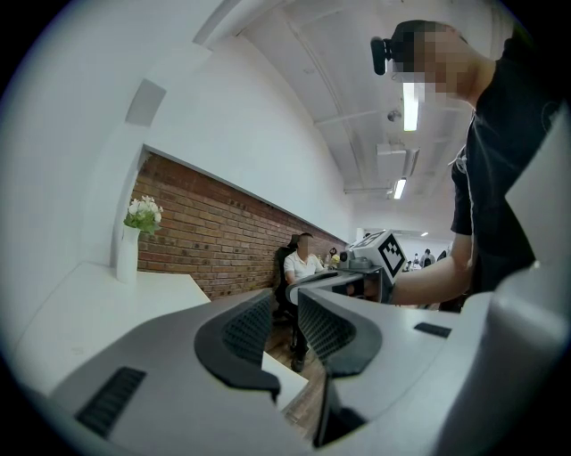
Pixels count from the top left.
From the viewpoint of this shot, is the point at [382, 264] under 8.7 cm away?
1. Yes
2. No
2

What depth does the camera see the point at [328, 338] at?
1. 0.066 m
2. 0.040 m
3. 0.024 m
1

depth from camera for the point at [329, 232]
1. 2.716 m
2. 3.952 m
1

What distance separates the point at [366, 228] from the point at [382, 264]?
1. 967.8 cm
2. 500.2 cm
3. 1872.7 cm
2

